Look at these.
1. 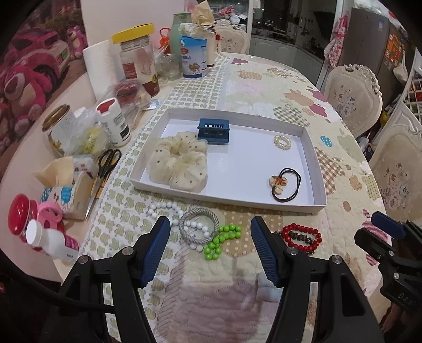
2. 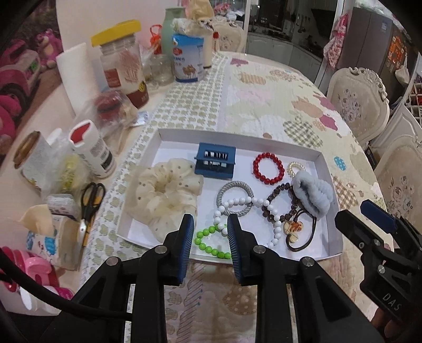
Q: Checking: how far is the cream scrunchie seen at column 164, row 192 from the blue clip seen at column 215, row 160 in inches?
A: 3.6 inches
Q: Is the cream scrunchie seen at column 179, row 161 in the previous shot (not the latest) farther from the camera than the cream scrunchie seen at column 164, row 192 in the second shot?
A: Yep
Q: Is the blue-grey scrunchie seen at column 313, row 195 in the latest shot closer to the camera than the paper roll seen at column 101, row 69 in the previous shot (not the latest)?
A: Yep
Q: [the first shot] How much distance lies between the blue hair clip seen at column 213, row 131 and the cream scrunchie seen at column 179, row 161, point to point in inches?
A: 4.0 inches
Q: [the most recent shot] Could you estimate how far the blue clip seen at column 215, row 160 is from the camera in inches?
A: 10.0 inches
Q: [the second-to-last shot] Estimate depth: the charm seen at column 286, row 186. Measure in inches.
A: 10.8 inches
